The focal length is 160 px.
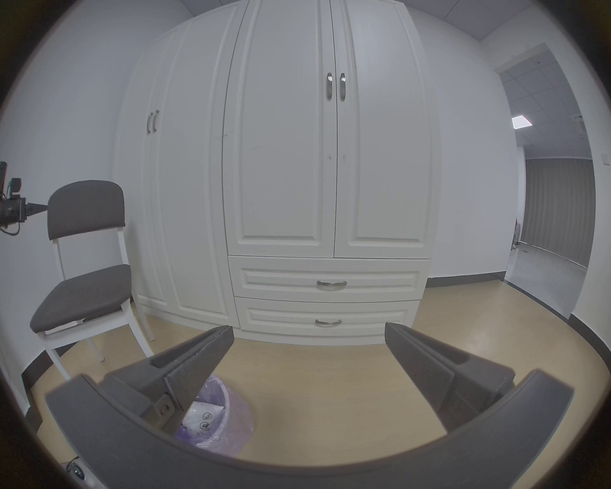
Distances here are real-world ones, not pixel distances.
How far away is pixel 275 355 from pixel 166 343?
22.54 inches

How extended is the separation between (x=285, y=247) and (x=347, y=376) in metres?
0.565

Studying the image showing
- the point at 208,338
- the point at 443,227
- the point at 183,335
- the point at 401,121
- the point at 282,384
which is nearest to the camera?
the point at 208,338

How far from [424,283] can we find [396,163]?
0.483m

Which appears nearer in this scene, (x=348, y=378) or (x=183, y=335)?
(x=348, y=378)

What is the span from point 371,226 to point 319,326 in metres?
0.461

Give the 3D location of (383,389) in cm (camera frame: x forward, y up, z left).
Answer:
(46.1, -54.4, -29.6)

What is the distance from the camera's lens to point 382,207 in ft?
1.723

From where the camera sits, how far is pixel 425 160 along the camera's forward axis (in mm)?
469

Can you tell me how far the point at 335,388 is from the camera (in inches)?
19.25

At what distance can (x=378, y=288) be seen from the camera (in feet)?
1.961

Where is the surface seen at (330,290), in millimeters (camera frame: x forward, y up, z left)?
(611, -174, -95)

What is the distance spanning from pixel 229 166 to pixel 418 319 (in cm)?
124.3

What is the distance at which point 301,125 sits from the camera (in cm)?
47.1

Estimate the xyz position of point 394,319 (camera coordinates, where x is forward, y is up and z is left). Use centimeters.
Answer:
(62.8, -32.3, -38.5)

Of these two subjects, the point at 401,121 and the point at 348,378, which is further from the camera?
the point at 348,378

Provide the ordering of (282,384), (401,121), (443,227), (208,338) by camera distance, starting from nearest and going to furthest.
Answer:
(208,338) → (401,121) → (282,384) → (443,227)

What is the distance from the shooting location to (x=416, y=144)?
457 mm

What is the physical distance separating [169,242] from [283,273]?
53.8cm

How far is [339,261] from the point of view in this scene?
0.580 meters

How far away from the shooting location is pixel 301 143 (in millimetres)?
487

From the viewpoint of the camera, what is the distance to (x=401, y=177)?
0.494 m

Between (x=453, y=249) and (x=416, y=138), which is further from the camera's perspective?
(x=453, y=249)
